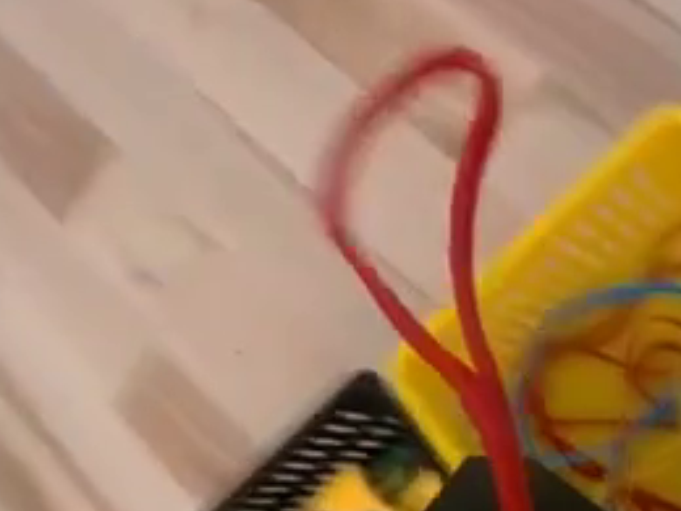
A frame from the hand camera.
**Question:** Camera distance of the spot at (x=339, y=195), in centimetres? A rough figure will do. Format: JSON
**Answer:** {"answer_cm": 33}

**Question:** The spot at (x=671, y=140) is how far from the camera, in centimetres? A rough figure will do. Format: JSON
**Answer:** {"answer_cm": 22}

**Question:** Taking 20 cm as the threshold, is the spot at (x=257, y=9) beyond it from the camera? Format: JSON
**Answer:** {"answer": true}

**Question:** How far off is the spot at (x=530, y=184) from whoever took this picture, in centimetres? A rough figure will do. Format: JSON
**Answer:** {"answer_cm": 29}

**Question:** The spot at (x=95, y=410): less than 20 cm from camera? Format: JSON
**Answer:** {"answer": false}

